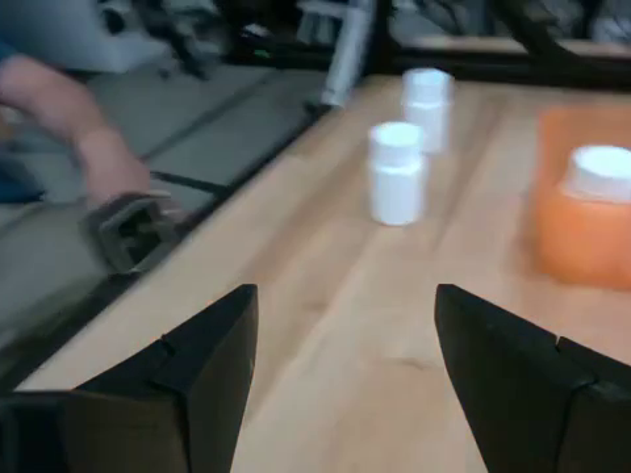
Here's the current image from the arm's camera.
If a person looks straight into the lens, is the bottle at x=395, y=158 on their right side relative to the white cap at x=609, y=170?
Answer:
Yes.
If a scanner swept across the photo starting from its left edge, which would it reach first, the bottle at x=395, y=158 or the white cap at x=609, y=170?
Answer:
The bottle.
